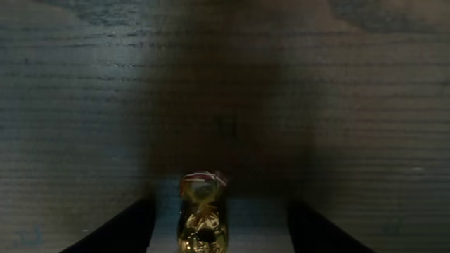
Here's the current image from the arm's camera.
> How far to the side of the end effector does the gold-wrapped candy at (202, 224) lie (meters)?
Approximately 0.008 m to the left.
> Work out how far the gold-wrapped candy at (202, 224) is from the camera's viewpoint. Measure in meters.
I'd estimate 0.082 m.
